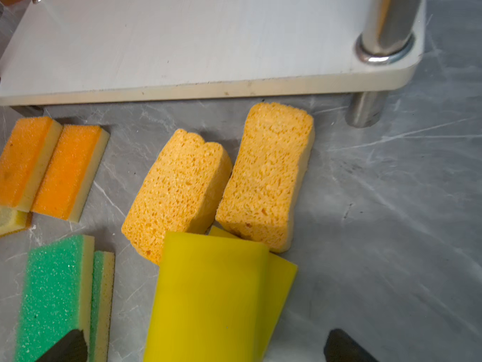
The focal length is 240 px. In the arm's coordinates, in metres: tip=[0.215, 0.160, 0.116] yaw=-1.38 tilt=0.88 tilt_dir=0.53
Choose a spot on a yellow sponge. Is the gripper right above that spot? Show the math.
Yellow sponge: at (203, 350)
Where the gripper would land: (239, 327)
Error right in the picture ~ -0.022 m
Error up in the picture ~ -0.012 m
Picture right, in the arm's axes = (cos(yaw), sin(yaw)) = (cos(-1.38), sin(-1.38)) = (0.190, -0.982)
Picture up, in the arm's axes = (-sin(yaw), cos(yaw)) = (0.982, 0.190)
Move = error right * picture right + error up * picture up = -0.022 * (0.190, -0.982) + (-0.012) * (0.982, 0.190) = (-0.016, 0.019) m
Goal = tip + move = (0.215, 0.160) + (-0.016, 0.019) = (0.199, 0.179) m
Length of the move = sqrt((-0.016)**2 + 0.019**2) = 0.025 m
Lined up (within 0.02 m)? 0.025 >= 0.02, so no
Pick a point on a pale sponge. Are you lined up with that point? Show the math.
Pale sponge: at (175, 204)
Where the gripper would land: (239, 327)
Error right in the picture ~ -0.057 m
Error up in the picture ~ 0.086 m
Picture right, in the arm's axes = (cos(yaw), sin(yaw)) = (cos(-1.38), sin(-1.38)) = (0.190, -0.982)
Picture up, in the arm's axes = (-sin(yaw), cos(yaw)) = (0.982, 0.190)
Move = error right * picture right + error up * picture up = -0.057 * (0.190, -0.982) + 0.086 * (0.982, 0.190) = (0.074, 0.072) m
Goal = tip + move = (0.215, 0.160) + (0.074, 0.072) = (0.289, 0.232) m
Length of the move = sqrt(0.074**2 + 0.072**2) = 0.103 m
Lined up (within 0.02 m)? 0.103 >= 0.02, so no
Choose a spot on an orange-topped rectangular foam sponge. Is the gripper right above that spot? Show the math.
Orange-topped rectangular foam sponge: at (78, 151)
Where the gripper would land: (239, 327)
Error right in the picture ~ -0.202 m
Error up in the picture ~ 0.177 m
Picture right, in the arm's axes = (cos(yaw), sin(yaw)) = (cos(-1.38), sin(-1.38)) = (0.190, -0.982)
Picture up, in the arm's axes = (-sin(yaw), cos(yaw)) = (0.982, 0.190)
Move = error right * picture right + error up * picture up = -0.202 * (0.190, -0.982) + 0.177 * (0.982, 0.190) = (0.135, 0.232) m
Goal = tip + move = (0.215, 0.160) + (0.135, 0.232) = (0.350, 0.392) m
Length of the move = sqrt(0.135**2 + 0.232**2) = 0.268 m
Lined up (within 0.02 m)? 0.268 >= 0.02, so no
